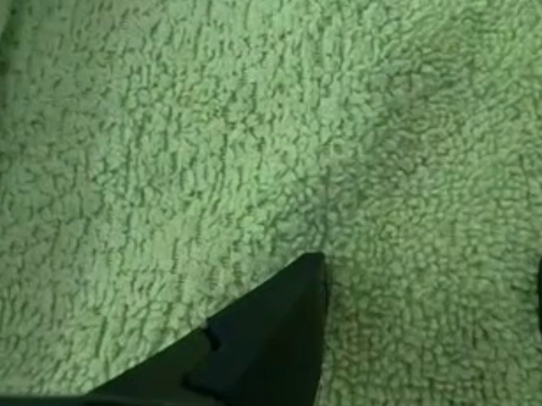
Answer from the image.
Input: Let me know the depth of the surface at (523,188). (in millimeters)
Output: 108
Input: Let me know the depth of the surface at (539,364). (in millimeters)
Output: 103
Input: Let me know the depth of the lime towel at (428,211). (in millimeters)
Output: 110
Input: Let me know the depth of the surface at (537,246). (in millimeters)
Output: 106
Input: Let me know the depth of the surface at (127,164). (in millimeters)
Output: 118
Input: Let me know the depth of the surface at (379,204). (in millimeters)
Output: 111
